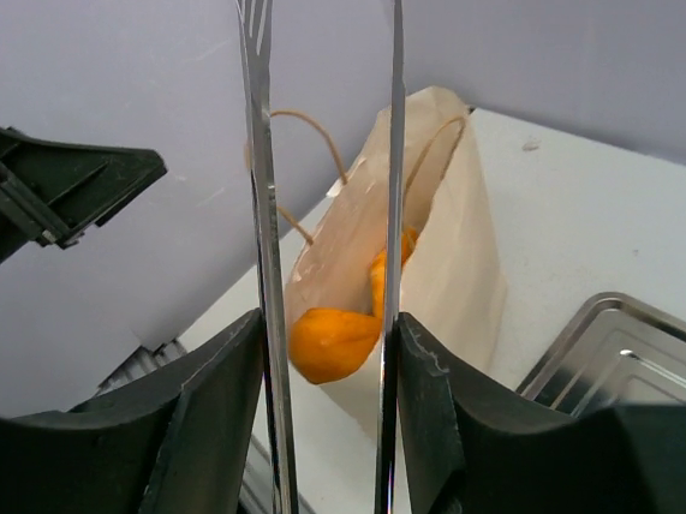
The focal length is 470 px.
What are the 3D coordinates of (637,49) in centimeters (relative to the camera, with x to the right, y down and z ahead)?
(38.7, -27.3, 61.6)

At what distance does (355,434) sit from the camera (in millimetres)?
611

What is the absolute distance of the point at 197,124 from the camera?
0.73 meters

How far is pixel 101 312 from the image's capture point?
75.5 cm

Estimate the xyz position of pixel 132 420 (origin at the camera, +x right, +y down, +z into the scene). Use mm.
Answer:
(-29, 22, 64)

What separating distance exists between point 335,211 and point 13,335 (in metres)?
0.55

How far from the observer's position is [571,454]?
0.04 metres

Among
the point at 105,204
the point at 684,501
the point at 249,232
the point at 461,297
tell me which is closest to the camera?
the point at 684,501

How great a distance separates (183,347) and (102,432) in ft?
2.69

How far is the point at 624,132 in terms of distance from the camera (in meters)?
0.72

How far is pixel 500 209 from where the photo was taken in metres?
0.74

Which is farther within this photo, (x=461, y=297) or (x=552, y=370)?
(x=552, y=370)

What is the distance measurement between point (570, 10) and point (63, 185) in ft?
2.17

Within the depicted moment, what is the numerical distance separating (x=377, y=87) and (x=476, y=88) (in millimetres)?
195

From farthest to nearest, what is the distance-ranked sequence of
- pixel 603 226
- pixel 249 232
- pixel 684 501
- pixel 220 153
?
1. pixel 249 232
2. pixel 220 153
3. pixel 603 226
4. pixel 684 501

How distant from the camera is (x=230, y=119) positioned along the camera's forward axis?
76.7cm

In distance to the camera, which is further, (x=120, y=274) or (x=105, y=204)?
(x=120, y=274)

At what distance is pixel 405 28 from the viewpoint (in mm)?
886

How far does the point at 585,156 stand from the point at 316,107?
0.47 metres

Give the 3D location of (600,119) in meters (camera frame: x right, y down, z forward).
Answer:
(0.404, -0.216, 0.736)

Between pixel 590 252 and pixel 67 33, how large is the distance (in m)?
0.73

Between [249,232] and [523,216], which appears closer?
[523,216]

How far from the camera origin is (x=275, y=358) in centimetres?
13.6
